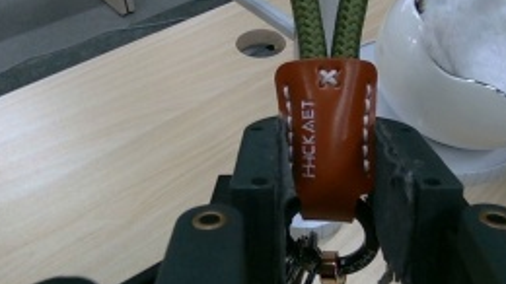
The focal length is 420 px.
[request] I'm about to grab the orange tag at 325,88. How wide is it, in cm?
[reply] The estimated width of the orange tag at 325,88 is 1.9cm.
